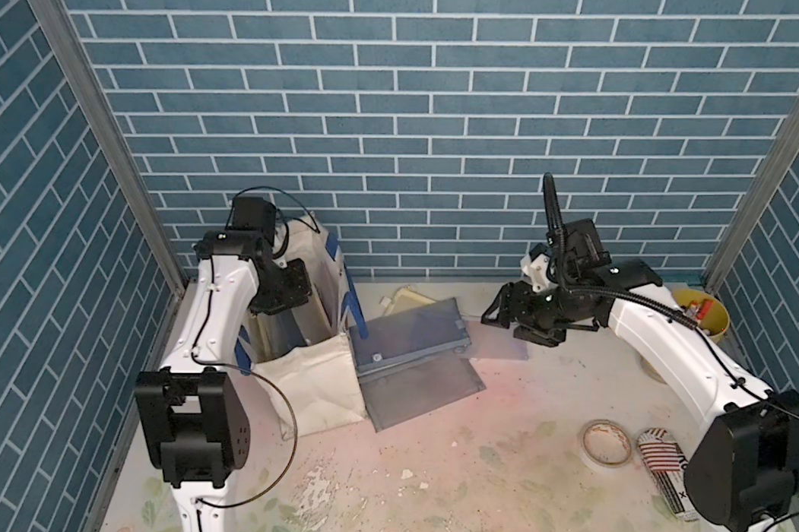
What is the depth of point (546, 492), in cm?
93.2
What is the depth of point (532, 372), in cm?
107.6
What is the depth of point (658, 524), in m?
0.897
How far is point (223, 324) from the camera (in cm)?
63.0
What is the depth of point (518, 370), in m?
1.082
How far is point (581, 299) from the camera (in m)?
0.669
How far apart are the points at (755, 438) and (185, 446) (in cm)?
56.3
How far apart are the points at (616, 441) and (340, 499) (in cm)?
48.7
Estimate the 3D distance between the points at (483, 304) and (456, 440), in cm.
33.2
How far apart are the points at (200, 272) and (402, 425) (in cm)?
46.6
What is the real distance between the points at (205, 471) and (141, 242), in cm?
70.7
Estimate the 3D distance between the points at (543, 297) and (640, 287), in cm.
16.4
